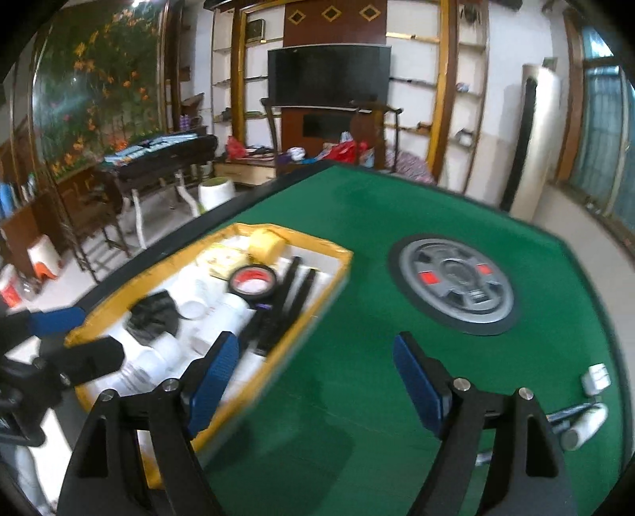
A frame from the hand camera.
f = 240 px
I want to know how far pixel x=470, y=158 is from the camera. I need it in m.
1.72 meters
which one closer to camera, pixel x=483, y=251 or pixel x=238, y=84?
pixel x=483, y=251
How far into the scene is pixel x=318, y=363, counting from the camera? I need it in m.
0.21 meters
